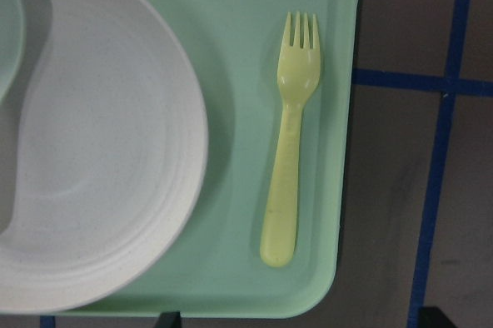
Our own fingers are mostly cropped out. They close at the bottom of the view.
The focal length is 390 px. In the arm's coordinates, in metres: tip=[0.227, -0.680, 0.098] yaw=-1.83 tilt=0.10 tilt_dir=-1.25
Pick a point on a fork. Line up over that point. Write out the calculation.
Fork: at (298, 65)
Where the gripper would land: (277, 266)
Offset right in the image ~ 0.015 m
Offset up in the image ~ 0.122 m
Image right, in the arm's axes = (cos(yaw), sin(yaw)) = (cos(-1.83), sin(-1.83)) = (-0.256, -0.967)
Image up, in the arm's axes = (-sin(yaw), cos(yaw)) = (0.967, -0.256)
Move = offset right * image right + offset up * image up = 0.015 * (-0.256, -0.967) + 0.122 * (0.967, -0.256) = (0.114, -0.046) m
Target = tip + move = (0.227, -0.680) + (0.114, -0.046) = (0.341, -0.726) m
Distance to move = sqrt(0.114**2 + (-0.046)**2) = 0.123 m
Already lined up (within 0.02 m)? 0.123 >= 0.02, so no
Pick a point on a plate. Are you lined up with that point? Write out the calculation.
Plate: at (112, 157)
Where the gripper would land: (277, 266)
Offset right in the image ~ -0.099 m
Offset up in the image ~ 0.071 m
Image right, in the arm's axes = (cos(yaw), sin(yaw)) = (cos(-1.83), sin(-1.83)) = (-0.256, -0.967)
Image up, in the arm's axes = (-sin(yaw), cos(yaw)) = (0.967, -0.256)
Move = offset right * image right + offset up * image up = -0.099 * (-0.256, -0.967) + 0.071 * (0.967, -0.256) = (0.094, 0.078) m
Target = tip + move = (0.227, -0.680) + (0.094, 0.078) = (0.321, -0.602) m
Distance to move = sqrt(0.094**2 + 0.078**2) = 0.122 m
Lined up (within 0.02 m)? 0.122 >= 0.02, so no
